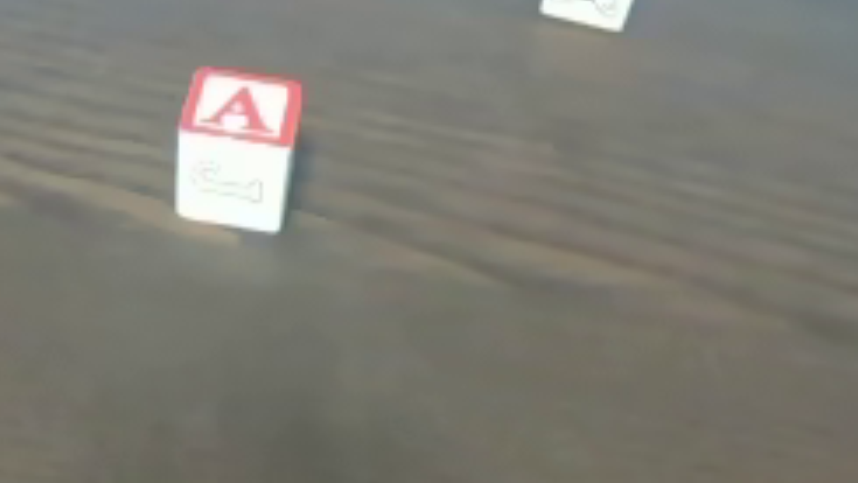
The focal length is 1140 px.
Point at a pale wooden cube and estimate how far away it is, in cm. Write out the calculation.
Position in the image: (239, 113)
Opposite edges: (224, 225), (247, 73)
Size in pixels = √((247 − 224)² + (225 − 73)²) = 154 px
Real size ≈ 4.1 cm
Depth = focal length × real size ÷ size in pixels = 1140 × 4.1 ÷ 154 = 30.4 cm
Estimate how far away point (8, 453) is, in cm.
25.8
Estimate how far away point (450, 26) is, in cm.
39.8
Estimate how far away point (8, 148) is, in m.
0.327
